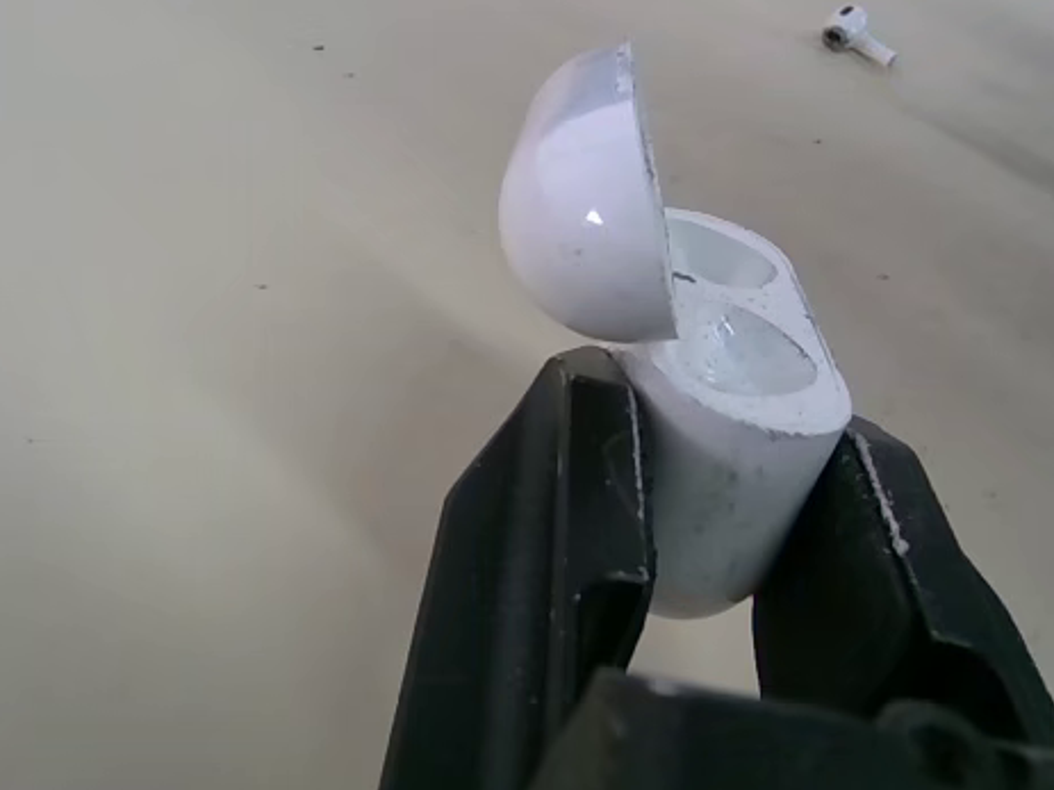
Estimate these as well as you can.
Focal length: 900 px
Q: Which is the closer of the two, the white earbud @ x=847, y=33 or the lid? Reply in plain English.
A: The lid sits closer.
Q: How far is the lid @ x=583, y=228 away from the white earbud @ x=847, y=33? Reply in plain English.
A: Roughly 26.5 centimetres in a straight line.
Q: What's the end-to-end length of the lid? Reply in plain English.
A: I'd guess 2.4 centimetres.
